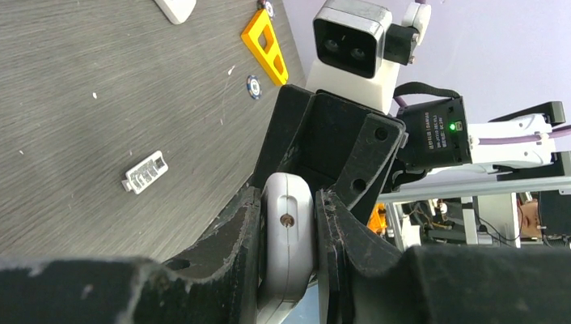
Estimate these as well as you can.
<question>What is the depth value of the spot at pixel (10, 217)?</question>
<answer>About 25.5cm</answer>
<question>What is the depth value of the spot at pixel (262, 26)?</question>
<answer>About 60.1cm</answer>
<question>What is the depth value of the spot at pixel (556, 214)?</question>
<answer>About 86.8cm</answer>
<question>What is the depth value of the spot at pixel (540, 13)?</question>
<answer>About 61.4cm</answer>
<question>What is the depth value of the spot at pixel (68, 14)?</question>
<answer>About 30.6cm</answer>
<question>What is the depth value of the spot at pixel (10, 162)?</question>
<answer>About 25.8cm</answer>
